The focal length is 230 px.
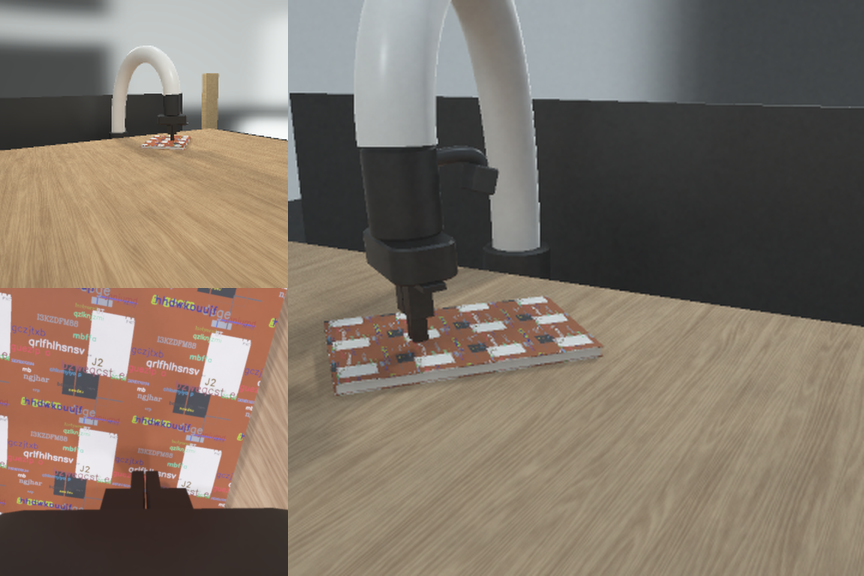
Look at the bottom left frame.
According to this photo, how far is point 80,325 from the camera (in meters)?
0.121

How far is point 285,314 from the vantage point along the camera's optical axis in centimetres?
13.1

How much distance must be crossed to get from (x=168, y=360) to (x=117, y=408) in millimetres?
39

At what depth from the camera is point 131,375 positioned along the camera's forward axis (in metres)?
0.128

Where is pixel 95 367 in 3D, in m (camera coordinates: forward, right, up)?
(0.127, -0.026, 0.036)

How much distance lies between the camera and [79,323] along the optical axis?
12.1 centimetres

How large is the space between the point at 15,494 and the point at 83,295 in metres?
0.122

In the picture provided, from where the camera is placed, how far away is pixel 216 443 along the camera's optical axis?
0.139 m

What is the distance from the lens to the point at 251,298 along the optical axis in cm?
11.9

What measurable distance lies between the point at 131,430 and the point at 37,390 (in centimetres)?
5.7

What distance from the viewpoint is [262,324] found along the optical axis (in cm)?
12.3

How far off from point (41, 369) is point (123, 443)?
61mm

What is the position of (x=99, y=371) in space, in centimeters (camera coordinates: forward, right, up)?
(12.7, -2.5, 3.3)

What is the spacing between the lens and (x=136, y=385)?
129 millimetres

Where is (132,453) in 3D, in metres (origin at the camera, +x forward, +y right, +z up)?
(0.139, -0.007, -0.013)

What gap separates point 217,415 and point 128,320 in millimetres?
72

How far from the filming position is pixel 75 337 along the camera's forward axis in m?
0.123
